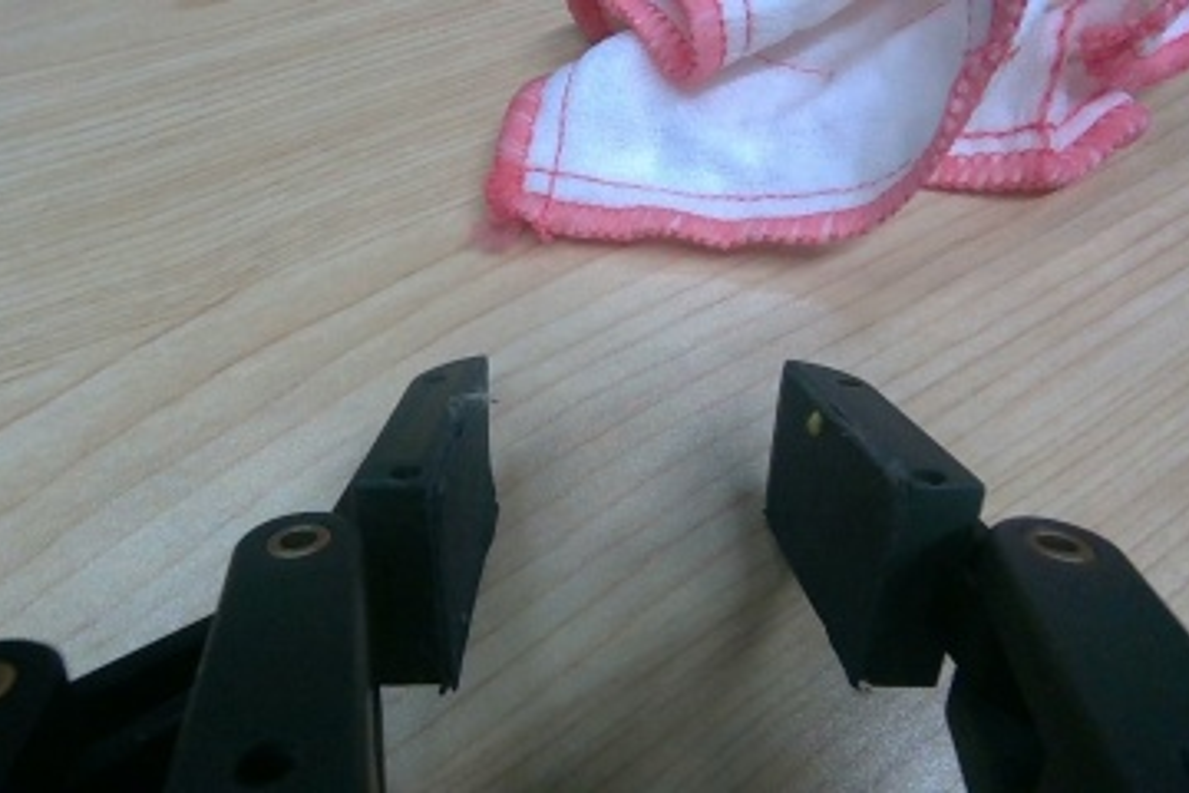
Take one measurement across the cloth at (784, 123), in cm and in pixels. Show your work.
Physical size ≈ 12.3 cm
Opposite edges: (506, 123), (1144, 123)
Size in the image = 1144 - 506 = 638 px
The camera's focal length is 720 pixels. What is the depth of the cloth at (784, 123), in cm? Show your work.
Depth = focal length · physical size / size in the image = 720 · 12.3 / 638 = 13.9 cm
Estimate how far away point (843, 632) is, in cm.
7.8
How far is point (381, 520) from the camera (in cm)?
7.0
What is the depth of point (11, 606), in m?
0.101
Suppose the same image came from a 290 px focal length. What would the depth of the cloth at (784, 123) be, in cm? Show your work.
Depth = focal length · physical size / size in the image = 290 · 12.3 / 638 = 5.6 cm
